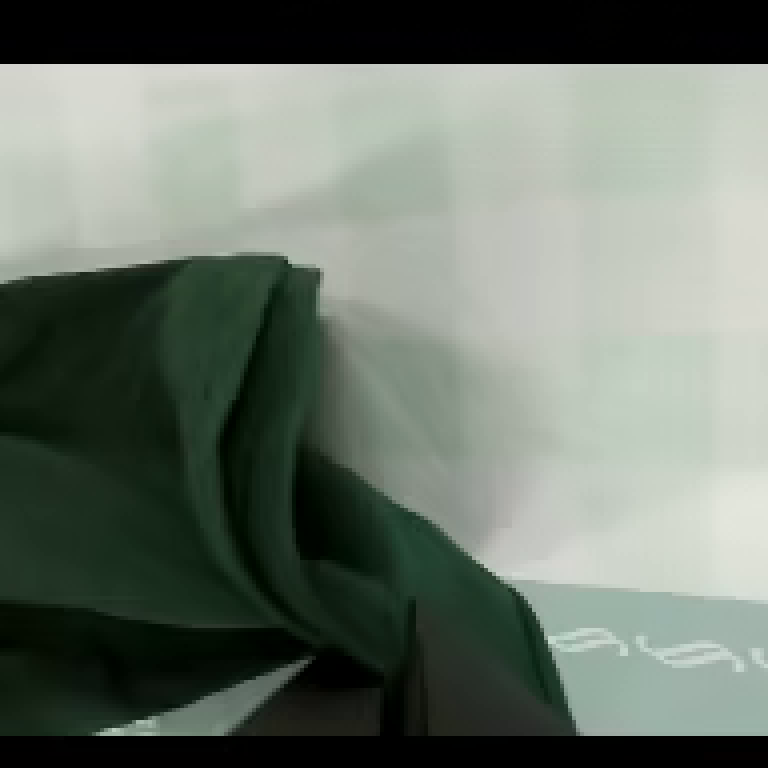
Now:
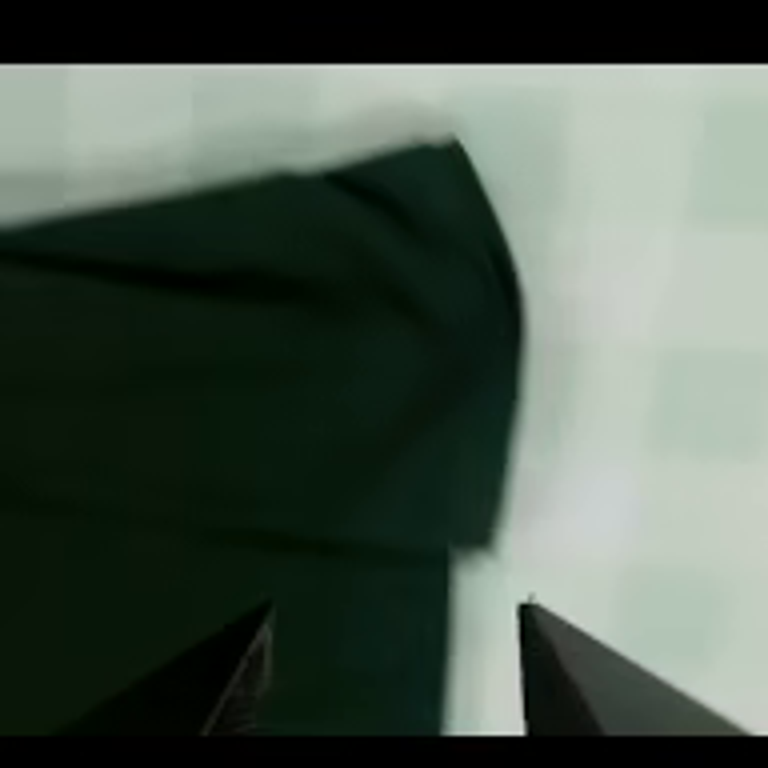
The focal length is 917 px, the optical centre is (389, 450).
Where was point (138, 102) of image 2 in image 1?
out of view
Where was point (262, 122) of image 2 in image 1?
out of view
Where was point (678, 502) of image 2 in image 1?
out of view
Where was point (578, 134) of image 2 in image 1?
out of view
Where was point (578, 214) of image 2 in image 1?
out of view
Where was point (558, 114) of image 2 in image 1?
out of view
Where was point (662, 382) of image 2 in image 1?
out of view
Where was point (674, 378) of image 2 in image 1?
out of view
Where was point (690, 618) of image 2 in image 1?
out of view
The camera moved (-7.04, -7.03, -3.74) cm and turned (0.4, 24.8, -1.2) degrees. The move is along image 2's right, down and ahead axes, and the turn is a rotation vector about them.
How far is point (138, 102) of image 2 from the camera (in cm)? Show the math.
Match in image 1: out of view, so can't triangulate
Depth ~ 29.9 cm
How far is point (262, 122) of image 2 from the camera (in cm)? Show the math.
Match in image 1: out of view, so can't triangulate
Depth ~ 29.8 cm
